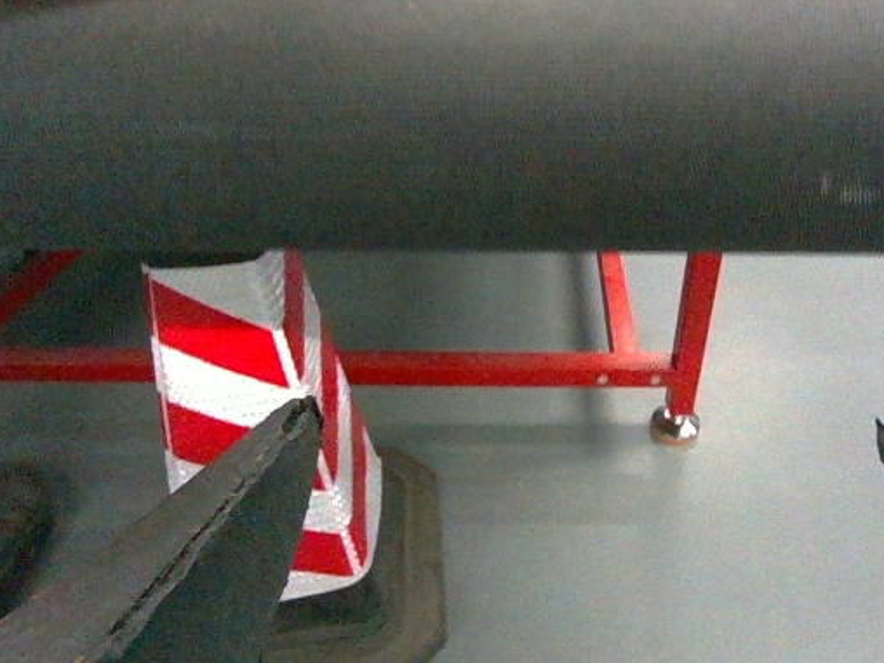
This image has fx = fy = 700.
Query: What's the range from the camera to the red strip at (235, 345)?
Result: around 569 millimetres
